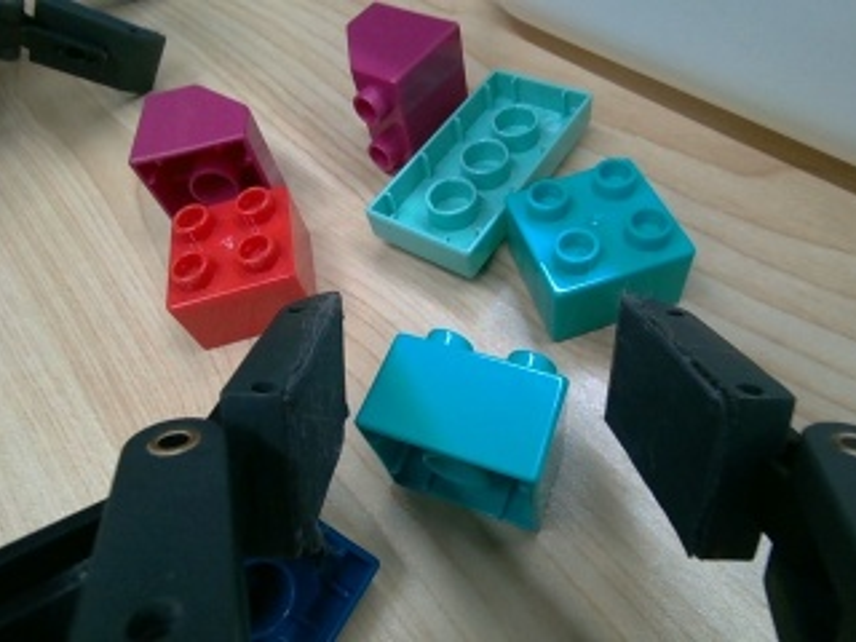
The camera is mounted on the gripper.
Does the teal brick at 464,407 stretch wider than 2 cm?
Yes

